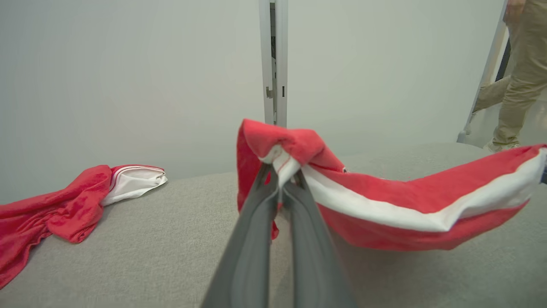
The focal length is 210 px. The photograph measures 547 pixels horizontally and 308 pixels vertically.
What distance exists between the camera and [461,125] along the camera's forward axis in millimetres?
1000

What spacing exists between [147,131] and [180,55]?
0.250 metres

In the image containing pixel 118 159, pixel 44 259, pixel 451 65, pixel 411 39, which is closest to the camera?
pixel 44 259

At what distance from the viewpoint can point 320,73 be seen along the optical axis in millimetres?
708

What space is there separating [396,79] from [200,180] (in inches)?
31.44

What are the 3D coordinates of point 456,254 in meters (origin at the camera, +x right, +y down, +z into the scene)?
(0.232, 0.135, 0.253)

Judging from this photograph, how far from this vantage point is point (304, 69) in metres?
0.687

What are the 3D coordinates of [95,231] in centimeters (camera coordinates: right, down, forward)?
(-27.1, 12.7, 30.7)

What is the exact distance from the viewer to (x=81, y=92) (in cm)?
54.3

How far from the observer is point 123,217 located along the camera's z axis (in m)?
0.332

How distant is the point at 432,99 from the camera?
0.883m

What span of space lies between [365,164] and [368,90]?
0.429 m

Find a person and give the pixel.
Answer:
(519, 77)

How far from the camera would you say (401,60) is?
772 millimetres

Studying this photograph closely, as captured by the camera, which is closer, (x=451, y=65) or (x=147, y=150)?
(x=147, y=150)

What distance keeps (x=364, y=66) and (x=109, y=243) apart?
836 millimetres

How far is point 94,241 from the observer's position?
28.8 cm

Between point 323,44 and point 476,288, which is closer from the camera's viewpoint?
point 476,288
